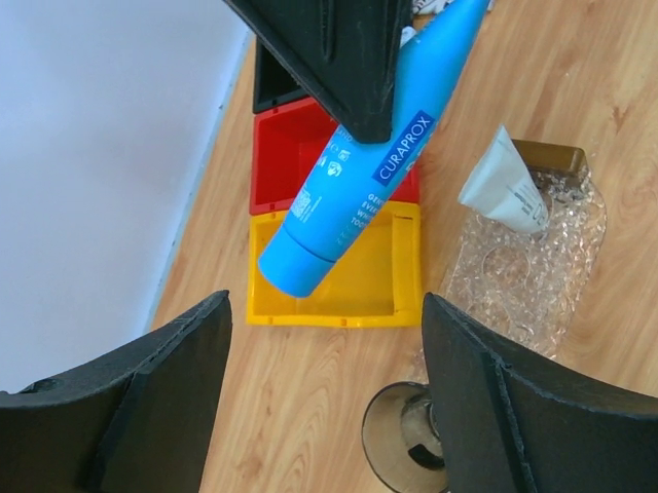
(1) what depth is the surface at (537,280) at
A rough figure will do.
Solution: From where the picture was taken, the surface at (537,280) is about 39 centimetres away.
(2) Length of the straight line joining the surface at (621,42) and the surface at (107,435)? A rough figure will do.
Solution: Straight-line distance, the surface at (621,42) to the surface at (107,435): 48 centimetres.
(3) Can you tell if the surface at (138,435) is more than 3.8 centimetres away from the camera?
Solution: yes
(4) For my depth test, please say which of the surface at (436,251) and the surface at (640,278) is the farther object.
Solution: Between the surface at (436,251) and the surface at (640,278), the one lying at greater depth is the surface at (436,251).
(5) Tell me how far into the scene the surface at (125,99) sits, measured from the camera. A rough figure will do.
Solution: The photo places the surface at (125,99) at a depth of 59 centimetres.
